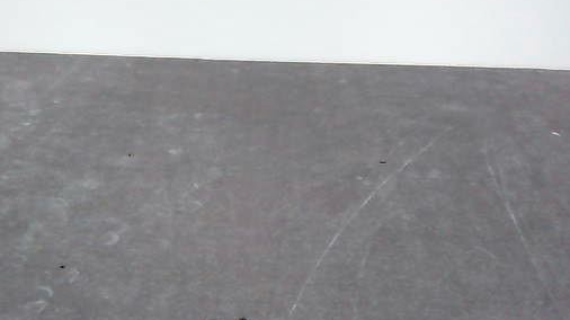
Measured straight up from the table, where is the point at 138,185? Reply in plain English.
Its height is 0mm.
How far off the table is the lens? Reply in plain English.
The camera is at 211mm.
